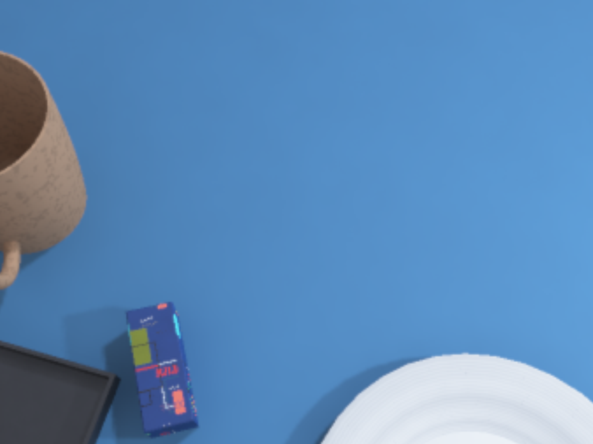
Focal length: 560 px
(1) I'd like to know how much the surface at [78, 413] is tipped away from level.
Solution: 0 deg.
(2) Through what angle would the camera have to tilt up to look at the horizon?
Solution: 62 deg.
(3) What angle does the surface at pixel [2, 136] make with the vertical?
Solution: 7 deg.
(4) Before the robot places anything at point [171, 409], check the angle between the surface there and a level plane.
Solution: 0 deg.
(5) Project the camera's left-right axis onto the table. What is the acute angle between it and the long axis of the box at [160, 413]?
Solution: 75 deg.
